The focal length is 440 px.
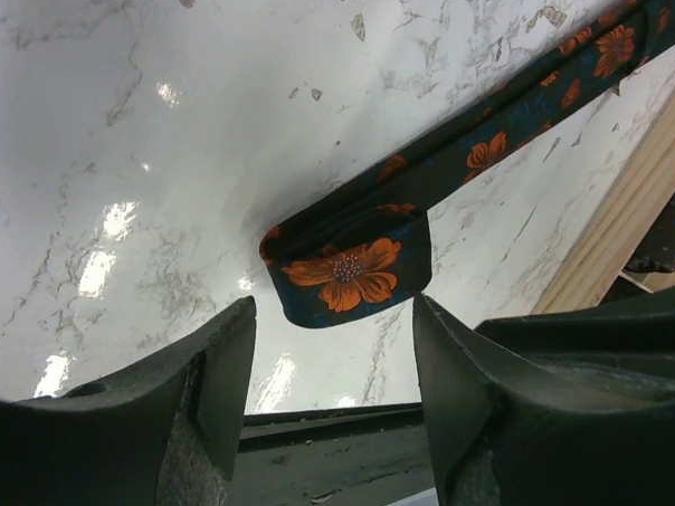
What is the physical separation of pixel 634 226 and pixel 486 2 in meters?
0.303

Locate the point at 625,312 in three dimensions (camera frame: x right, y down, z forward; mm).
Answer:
(122, 25, 184)

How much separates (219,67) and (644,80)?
14.87 inches

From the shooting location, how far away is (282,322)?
249 mm

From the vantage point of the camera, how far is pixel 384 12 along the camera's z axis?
0.191m

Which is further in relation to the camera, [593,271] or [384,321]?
[593,271]

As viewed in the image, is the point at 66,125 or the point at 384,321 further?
the point at 384,321

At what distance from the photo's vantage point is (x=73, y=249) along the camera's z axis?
162 mm

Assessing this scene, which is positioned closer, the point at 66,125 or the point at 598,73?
the point at 66,125

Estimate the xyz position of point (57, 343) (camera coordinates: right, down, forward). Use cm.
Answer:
(-11.3, 3.7, 17.6)

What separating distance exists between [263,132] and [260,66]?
0.026 m

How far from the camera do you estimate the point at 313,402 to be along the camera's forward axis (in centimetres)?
30.6

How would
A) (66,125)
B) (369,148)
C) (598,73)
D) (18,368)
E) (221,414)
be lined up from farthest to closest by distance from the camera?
1. (598,73)
2. (369,148)
3. (18,368)
4. (66,125)
5. (221,414)

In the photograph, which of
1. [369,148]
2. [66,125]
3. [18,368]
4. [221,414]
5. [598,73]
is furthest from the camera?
[598,73]

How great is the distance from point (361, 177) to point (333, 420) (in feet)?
0.660

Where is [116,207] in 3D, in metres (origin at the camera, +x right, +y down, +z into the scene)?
(-0.083, -0.017, 0.164)

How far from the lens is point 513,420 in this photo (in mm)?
64

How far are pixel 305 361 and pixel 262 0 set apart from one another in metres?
0.201

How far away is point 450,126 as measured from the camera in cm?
24.4

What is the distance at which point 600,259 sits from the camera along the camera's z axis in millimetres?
432

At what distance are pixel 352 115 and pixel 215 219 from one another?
0.081 meters

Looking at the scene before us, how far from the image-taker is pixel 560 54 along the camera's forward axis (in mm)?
268

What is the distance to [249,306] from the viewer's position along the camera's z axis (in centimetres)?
13.5
